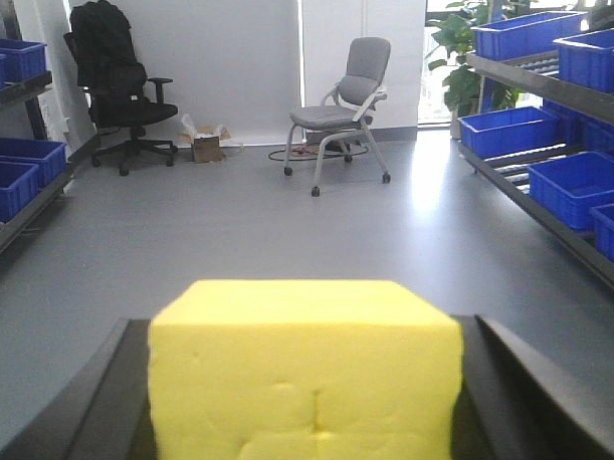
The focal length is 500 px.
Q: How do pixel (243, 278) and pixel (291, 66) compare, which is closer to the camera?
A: Pixel (243, 278)
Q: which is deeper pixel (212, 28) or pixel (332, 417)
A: Pixel (212, 28)
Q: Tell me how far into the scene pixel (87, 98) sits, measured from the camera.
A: Roughly 3.80 m
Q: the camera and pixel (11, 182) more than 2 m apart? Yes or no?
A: Yes
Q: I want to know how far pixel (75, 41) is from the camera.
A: Roughly 3.32 m
